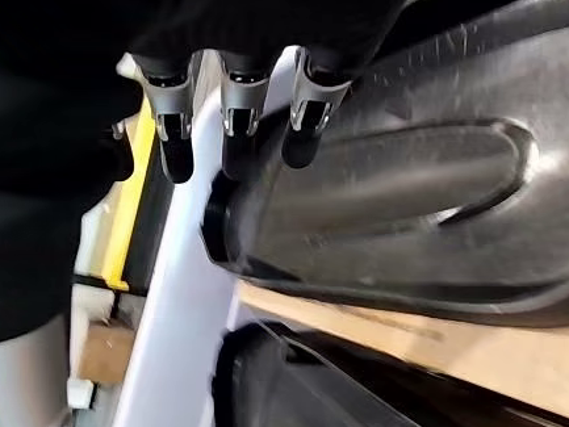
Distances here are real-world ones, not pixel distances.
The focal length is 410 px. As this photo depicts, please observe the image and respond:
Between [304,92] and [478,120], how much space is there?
7.1 cm

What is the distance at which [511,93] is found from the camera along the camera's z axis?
158 millimetres

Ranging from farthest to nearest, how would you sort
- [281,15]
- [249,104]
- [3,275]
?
[249,104]
[281,15]
[3,275]

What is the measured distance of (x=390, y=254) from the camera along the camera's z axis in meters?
0.179

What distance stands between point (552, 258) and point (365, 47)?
0.086 m

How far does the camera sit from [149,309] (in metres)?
0.286

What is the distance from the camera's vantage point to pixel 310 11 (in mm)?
75

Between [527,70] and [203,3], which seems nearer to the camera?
[203,3]

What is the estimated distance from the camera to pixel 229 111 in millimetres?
147

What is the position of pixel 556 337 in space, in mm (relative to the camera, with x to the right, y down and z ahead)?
(75, 35, 128)

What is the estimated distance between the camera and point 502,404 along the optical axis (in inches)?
5.60

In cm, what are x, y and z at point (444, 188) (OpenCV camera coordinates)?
(5.9, -0.9, 16.9)

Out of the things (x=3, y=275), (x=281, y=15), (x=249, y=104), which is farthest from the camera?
(x=249, y=104)

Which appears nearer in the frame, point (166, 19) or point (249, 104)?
point (166, 19)

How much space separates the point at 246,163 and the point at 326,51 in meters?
0.080

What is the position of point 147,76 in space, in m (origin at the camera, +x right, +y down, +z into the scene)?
(-0.037, -0.037, 0.111)

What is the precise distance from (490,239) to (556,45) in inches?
2.54

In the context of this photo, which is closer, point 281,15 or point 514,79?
point 281,15

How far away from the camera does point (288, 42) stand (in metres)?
0.085

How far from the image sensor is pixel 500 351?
5.42 inches

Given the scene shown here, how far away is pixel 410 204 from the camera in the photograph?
17.9cm

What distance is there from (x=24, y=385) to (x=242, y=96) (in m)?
0.108

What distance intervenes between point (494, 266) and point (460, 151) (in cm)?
4.6
